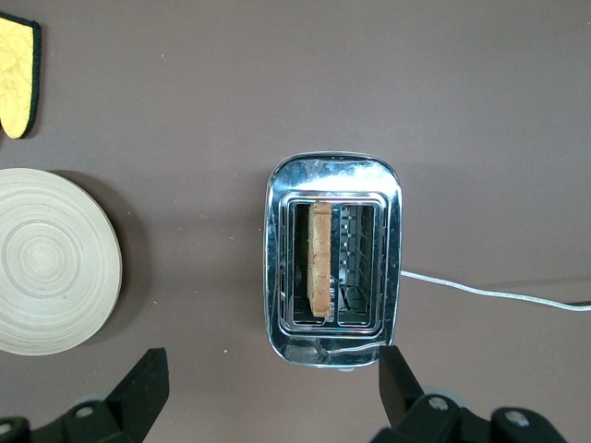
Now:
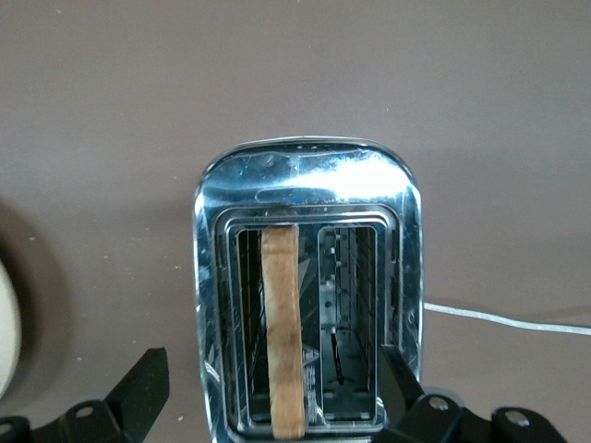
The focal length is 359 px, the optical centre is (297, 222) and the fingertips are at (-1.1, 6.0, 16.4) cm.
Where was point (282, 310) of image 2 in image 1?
[322, 244]
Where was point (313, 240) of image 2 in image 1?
[338, 211]
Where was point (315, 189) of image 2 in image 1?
[340, 182]
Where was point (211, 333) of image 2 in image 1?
[274, 264]
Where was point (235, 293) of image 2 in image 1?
[290, 241]
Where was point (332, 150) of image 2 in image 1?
[351, 160]
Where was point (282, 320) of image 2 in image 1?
[321, 250]
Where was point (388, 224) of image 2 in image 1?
[381, 204]
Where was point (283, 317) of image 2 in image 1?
[322, 248]
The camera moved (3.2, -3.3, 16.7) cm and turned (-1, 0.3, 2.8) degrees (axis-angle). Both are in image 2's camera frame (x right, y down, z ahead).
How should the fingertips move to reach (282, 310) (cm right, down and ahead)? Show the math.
In image 1: (322, 244)
Lens distortion: small
Without the rotation = (322, 244) rotated by (1, -0.3, -2.8) degrees = (321, 237)
Parallax in y = 237 - 310 = -73 px
Pixels from centre = 237 - 222 = 15 px
Depth = (focal length × move down - pixels from centre × move ahead) / parallax = (359 × (-3.3) - 15 × 16.7) / (-73) = (-1184.7 - 250.5) / (-73) = -1435.2 / (-73) = 19.7 cm
Right of the camera = (x - centre x) × depth / focal length = (282 - 297) × 19.7 / 359 = -0.8 cm
Down from the camera = (y - centre y) × depth / focal length = (310 - 222) × 19.7 / 359 = 4.8 cm
Offset = (right, down, depth) - fingertips = (-0.8, 4.8, 19.7) - (-1.1, 6.0, 16.4) = (0.3, -1.2, 3.3) cm
Would the fingertips close on that exact spot? no
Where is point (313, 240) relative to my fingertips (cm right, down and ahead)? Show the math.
In image 1: (338, 211)
Lens distortion: small
Without the rotation = (338, 211) rotated by (1, -0.3, -2.8) degrees = (335, 203)
Parallax in y = 203 - 240 = -37 px
Pixels from centre = 203 - 222 = -19 px
Depth = (focal length × move down - pixels from centre × move ahead) / parallax = (359 × (-3.3) - (-19) × 16.7) / (-37) = (-1184.7 - (-317.3)) / (-37) = -867.4 / (-37) = 23.4 cm
Right of the camera = (x - centre x) × depth / focal length = (313 - 297) × 23.4 / 359 = 1.0 cm
Down from the camera = (y - centre y) × depth / focal length = (240 - 222) × 23.4 / 359 = 1.2 cm
Offset = (right, down, depth) - fingertips = (1.0, 1.2, 23.4) - (-1.1, 6.0, 16.4) = (2.1, -4.8, 7.0) cm
Would the fingertips close on that exact spot? no
